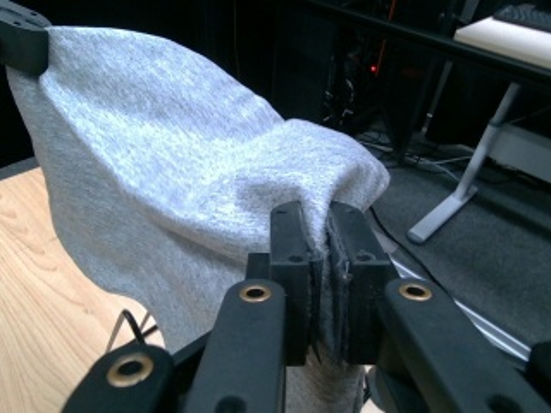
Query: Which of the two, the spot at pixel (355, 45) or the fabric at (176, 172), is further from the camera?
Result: That would be the spot at pixel (355, 45).
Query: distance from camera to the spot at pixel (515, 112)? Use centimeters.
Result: About 140.4 cm from the camera.
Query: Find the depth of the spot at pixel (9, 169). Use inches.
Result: Its depth is about 61.4 in.
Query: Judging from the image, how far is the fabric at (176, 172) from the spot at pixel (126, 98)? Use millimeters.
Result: Around 53 mm.
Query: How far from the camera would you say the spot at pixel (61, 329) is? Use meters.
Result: It's 0.367 m away.
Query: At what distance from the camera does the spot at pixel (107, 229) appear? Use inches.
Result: Close to 7.2 in.
